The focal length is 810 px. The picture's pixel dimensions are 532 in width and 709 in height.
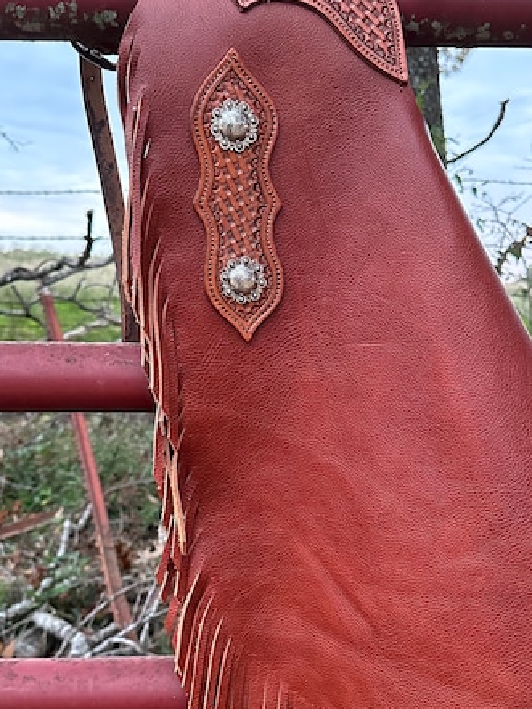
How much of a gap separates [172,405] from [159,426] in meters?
0.03

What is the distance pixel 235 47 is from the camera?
2.68 feet

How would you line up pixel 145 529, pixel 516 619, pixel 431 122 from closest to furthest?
pixel 516 619 < pixel 431 122 < pixel 145 529

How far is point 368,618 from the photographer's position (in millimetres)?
800

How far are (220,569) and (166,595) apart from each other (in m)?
0.06

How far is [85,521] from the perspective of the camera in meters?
3.43

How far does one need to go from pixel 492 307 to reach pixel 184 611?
1.46ft

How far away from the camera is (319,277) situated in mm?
815

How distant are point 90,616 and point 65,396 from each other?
6.01ft

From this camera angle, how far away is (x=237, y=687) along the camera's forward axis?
2.75ft

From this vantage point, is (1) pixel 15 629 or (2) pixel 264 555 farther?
(1) pixel 15 629

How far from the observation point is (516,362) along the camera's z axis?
79 cm

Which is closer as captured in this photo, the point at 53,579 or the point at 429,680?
the point at 429,680

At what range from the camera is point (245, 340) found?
0.82 metres

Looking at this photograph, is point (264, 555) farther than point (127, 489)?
No

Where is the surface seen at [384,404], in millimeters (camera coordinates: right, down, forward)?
(118, 50, 792)

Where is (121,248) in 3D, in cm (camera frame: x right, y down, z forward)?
(-17, -12, 99)

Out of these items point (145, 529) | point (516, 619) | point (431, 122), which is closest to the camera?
point (516, 619)

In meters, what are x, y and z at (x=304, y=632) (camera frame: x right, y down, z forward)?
(0.04, 0.30, 0.83)

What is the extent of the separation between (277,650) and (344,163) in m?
0.51

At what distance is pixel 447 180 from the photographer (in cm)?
82

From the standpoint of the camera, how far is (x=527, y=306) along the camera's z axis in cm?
300

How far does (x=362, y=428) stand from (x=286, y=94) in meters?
0.33
